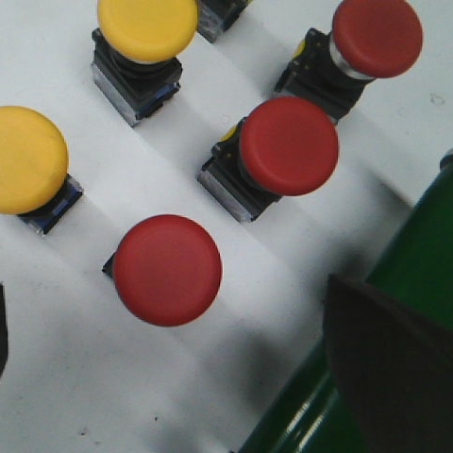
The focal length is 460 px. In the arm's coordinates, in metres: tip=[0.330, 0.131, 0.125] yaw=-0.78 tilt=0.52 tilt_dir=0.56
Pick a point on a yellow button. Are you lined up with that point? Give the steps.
Yellow button: at (9, 150)
Going straight down, the gripper lands at: (143, 322)
Offset right in the picture ≈ -0.048 m
Offset up in the picture ≈ 0.057 m
Picture right, in the arm's axes = (cos(yaw), sin(yaw)) = (cos(-0.78), sin(-0.78)) = (0.711, -0.703)
Picture up, in the arm's axes = (-sin(yaw), cos(yaw)) = (0.703, 0.711)
Move = offset right · picture right + offset up · picture up = -0.048 · (0.711, -0.703) + 0.057 · (0.703, 0.711) = (0.006, 0.074) m
Goal = tip + move = (0.330, 0.131) + (0.006, 0.074) = (0.336, 0.205) m
Distance to move = √(0.006² + 0.074²) = 0.074 m
Lined up (within 0.02 m)? 0.074 ≥ 0.02, so no
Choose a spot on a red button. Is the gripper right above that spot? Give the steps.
Red button: at (167, 271)
Going straight down, the gripper lands at: (143, 322)
Offset right in the picture ≈ 0.008 m
Offset up in the picture ≈ 0.018 m
Picture right, in the arm's axes = (cos(yaw), sin(yaw)) = (cos(-0.78), sin(-0.78)) = (0.711, -0.703)
Picture up, in the arm's axes = (-sin(yaw), cos(yaw)) = (0.703, 0.711)
Move = offset right · picture right + offset up · picture up = 0.008 · (0.711, -0.703) + 0.018 · (0.703, 0.711) = (0.018, 0.007) m
Goal = tip + move = (0.330, 0.131) + (0.018, 0.007) = (0.348, 0.138) m
Distance to move = √(0.018² + 0.007²) = 0.019 m
Lined up (within 0.02 m)? 0.019 < 0.02, so yes
